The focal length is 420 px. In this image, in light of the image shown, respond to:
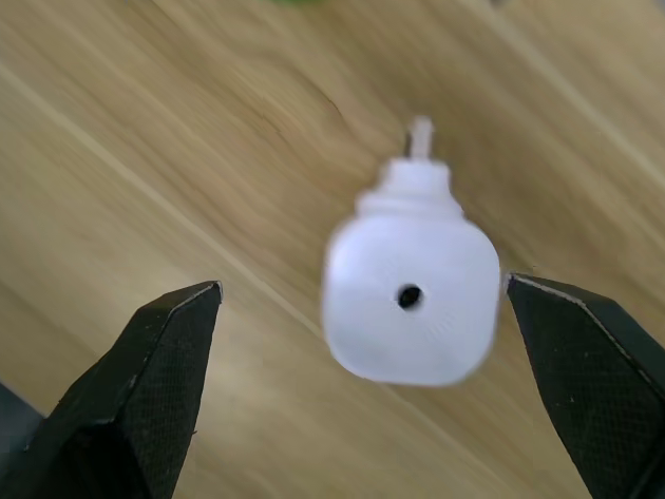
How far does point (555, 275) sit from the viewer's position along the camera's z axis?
0.17m

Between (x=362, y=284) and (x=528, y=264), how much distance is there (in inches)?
3.48

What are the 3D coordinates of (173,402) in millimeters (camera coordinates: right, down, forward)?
(-28, 27, 72)

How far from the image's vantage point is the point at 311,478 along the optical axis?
191 mm

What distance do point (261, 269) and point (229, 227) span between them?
2.2cm

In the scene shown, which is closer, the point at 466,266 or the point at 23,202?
the point at 466,266

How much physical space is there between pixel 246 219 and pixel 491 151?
10.2 centimetres

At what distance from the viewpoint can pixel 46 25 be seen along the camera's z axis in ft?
0.52

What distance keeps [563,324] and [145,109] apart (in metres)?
0.16

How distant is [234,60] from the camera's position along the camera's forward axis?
0.16 meters

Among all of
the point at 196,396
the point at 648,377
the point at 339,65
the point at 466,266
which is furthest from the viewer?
the point at 339,65

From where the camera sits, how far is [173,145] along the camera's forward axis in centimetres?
16.5

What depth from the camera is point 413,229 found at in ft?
0.39

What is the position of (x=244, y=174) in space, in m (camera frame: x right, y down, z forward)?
(-0.035, -0.030, 0.166)

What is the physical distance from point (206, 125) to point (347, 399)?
132 millimetres

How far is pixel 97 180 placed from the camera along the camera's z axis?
168 mm

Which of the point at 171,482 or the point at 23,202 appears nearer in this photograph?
the point at 171,482

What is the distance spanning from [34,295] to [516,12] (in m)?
0.23

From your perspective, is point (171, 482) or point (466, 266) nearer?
point (171, 482)

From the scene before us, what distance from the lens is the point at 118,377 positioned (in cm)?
6.0

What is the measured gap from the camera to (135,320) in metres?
0.07

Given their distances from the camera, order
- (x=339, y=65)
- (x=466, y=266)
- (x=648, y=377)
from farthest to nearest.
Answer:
(x=339, y=65), (x=466, y=266), (x=648, y=377)

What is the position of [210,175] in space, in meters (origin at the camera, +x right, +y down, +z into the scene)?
(-0.049, -0.030, 0.167)
